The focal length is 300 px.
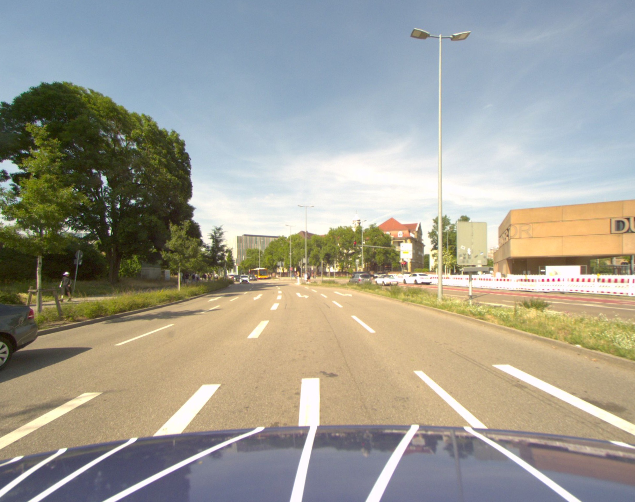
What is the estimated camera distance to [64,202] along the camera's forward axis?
30.2ft

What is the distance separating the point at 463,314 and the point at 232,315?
8806 mm

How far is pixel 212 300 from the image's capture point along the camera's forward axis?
1955 cm

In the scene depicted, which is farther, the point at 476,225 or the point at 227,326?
the point at 476,225

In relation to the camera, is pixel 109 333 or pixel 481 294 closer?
pixel 109 333

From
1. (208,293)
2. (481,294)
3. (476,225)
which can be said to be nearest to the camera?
(476,225)

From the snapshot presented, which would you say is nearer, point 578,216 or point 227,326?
point 227,326

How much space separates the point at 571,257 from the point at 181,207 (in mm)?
38707

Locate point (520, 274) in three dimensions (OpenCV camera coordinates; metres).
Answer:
(21.80, 2.60, 32.61)

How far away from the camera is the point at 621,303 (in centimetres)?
1426

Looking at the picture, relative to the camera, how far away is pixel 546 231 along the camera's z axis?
28.9 m

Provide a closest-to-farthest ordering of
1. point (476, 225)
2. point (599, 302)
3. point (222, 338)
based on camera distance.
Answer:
point (222, 338) < point (476, 225) < point (599, 302)

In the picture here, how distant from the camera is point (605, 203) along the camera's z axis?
27.2 metres

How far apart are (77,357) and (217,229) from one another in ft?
89.9

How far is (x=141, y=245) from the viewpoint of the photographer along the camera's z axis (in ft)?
90.1

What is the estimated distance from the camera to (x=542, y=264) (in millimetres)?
31697

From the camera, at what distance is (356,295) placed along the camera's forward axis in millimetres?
20665

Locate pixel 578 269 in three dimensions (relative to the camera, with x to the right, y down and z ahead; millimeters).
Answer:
(24100, 1836, 28128)

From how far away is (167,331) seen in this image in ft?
29.8

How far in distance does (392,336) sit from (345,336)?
1.19m

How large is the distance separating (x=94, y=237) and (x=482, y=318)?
28.8 meters

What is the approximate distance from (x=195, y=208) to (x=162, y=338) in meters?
27.0

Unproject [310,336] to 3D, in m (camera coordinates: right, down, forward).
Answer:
(-0.20, 2.28, 7.75)
